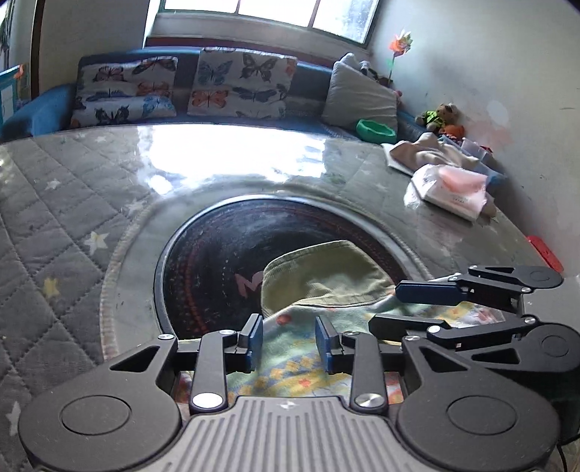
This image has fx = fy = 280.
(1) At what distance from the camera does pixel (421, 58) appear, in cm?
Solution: 186
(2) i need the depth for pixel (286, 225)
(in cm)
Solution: 29
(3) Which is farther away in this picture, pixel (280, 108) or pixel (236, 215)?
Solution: pixel (280, 108)
